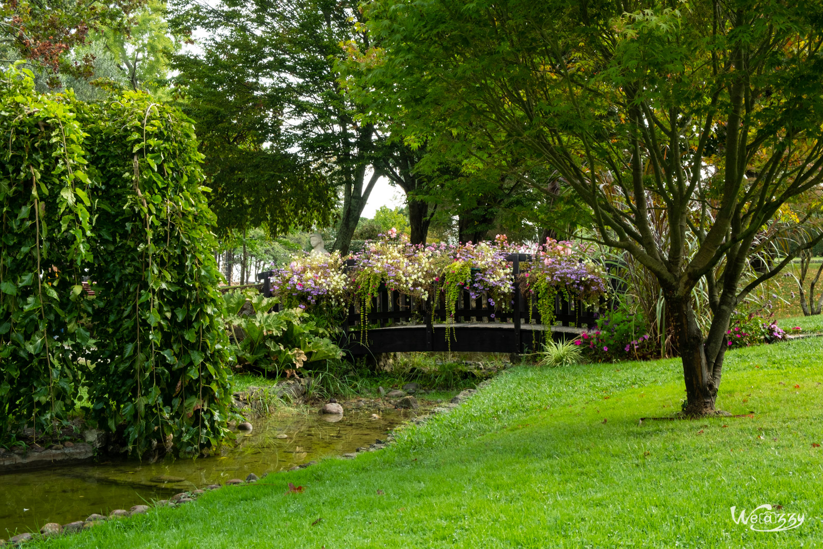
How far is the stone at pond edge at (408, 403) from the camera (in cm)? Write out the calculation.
Opposite edges: (395, 404), (418, 405)
Physical size ≈ 32.4 cm
Size in the image = √((418 - 395)² + (405 - 404)²) = 23 px
Focal length ≈ 590 px
Depth = focal length × physical size / size in the image = 590 × 32.4 / 23 = 831.1 cm
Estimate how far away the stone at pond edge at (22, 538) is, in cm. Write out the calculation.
Opposite edges: (8, 541), (32, 535)
Physical size ≈ 14.7 cm
Size in the image = √((32 - 8)² + (541 - 535)²) = 25 px
Depth = focal length × physical size / size in the image = 590 × 14.7 / 25 = 346.9 cm
